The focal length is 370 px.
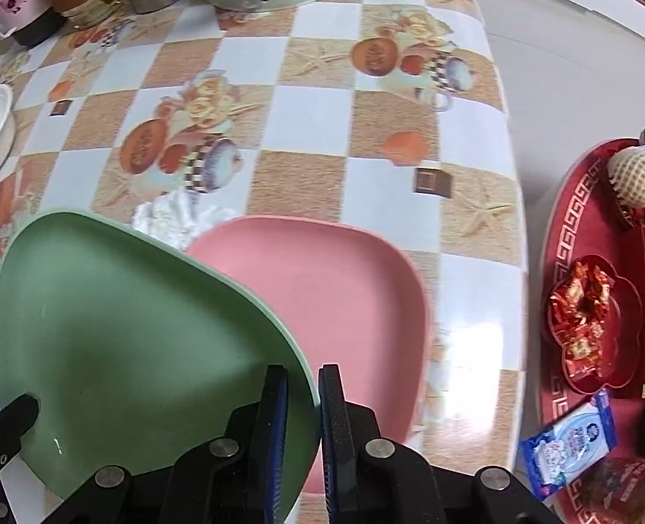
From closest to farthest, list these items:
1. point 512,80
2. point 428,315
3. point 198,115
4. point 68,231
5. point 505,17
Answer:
point 68,231 < point 428,315 < point 198,115 < point 512,80 < point 505,17

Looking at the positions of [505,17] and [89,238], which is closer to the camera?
[89,238]

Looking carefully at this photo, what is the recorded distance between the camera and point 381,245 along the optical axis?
197 millimetres

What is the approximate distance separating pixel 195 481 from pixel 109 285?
90 mm

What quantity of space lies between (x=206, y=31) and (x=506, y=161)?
0.292 meters

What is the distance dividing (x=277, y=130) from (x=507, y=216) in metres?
0.172

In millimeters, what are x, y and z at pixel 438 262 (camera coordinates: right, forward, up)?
(70, 217, 0)

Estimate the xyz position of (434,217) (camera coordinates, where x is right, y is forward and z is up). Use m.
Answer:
(0.070, 0.226, 0.028)

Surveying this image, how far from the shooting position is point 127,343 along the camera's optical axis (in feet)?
0.412

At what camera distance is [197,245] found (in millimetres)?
197

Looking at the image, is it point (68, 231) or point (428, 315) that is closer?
point (68, 231)

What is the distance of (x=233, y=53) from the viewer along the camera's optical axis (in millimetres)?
285

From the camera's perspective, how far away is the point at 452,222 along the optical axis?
22.4cm

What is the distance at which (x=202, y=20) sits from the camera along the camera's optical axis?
0.305m

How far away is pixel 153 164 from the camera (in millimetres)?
251

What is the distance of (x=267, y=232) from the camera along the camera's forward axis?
0.209 metres

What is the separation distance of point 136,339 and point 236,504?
8.5cm

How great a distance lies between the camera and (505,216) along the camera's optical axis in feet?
0.744

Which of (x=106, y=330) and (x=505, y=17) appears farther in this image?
(x=505, y=17)

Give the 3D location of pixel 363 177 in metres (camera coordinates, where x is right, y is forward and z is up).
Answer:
(0.028, 0.241, 0.056)

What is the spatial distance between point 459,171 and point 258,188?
0.136m

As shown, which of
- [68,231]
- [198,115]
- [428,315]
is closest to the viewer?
[68,231]

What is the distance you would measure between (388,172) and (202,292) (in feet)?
0.532
